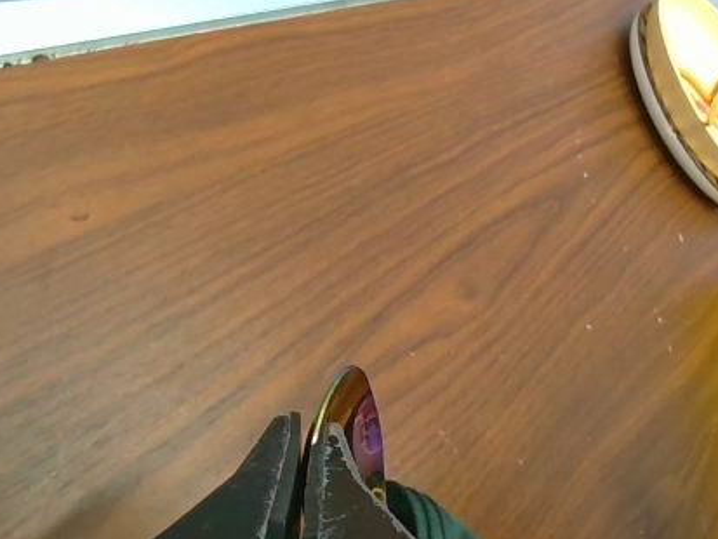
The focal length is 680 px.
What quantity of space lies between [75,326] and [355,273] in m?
0.124

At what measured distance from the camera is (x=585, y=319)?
395 mm

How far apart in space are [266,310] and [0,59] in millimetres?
128

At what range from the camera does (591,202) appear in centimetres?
44.9

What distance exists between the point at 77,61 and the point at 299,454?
0.200 meters

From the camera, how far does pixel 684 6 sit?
0.611 m

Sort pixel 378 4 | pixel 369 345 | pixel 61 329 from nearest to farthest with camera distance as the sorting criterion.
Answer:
1. pixel 61 329
2. pixel 369 345
3. pixel 378 4

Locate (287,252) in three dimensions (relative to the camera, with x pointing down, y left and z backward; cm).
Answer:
(-0.6, 3.0, -28.2)

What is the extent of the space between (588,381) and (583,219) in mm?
112

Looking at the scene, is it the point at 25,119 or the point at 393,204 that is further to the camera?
the point at 393,204

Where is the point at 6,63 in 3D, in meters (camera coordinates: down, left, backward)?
(-0.071, 0.123, -0.238)

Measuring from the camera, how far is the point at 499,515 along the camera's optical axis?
297mm

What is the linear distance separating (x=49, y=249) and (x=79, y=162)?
0.119 ft

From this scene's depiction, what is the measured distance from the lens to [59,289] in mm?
219

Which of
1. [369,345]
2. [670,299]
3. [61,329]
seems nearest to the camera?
[61,329]

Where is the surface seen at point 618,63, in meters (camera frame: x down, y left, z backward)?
(-0.163, -0.206, -0.556)

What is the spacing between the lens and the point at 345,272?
0.297 m

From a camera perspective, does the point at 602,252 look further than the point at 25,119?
Yes

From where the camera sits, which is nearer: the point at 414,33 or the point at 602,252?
the point at 414,33

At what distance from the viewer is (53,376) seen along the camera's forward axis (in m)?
0.207

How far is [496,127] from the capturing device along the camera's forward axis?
0.412 metres

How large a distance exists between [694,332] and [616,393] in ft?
0.401

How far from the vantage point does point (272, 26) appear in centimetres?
32.8
